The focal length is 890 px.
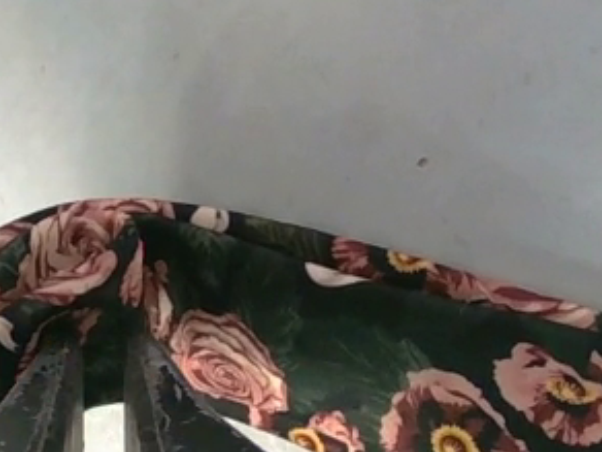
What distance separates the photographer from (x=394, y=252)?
0.14m

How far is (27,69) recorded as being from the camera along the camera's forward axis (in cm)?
16.6

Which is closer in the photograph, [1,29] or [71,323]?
[71,323]

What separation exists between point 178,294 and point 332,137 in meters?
0.04

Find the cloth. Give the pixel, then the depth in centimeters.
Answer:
(380,366), 13.6 centimeters

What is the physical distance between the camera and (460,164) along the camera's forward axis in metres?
0.13

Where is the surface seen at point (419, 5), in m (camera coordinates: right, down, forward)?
(0.015, -0.030, 0.127)

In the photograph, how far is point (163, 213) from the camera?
148 millimetres

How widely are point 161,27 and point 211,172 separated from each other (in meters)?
0.03

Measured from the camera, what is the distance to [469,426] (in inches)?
5.19

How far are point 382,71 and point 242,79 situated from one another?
0.02 meters

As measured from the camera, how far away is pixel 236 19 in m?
0.14

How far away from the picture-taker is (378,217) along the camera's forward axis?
0.14 metres

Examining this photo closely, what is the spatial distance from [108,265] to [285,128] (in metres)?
0.04

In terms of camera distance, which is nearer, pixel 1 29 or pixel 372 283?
pixel 372 283

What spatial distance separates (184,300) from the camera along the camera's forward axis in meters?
0.15

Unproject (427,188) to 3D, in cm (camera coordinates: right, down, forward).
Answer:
(1.7, -0.5, 13.5)
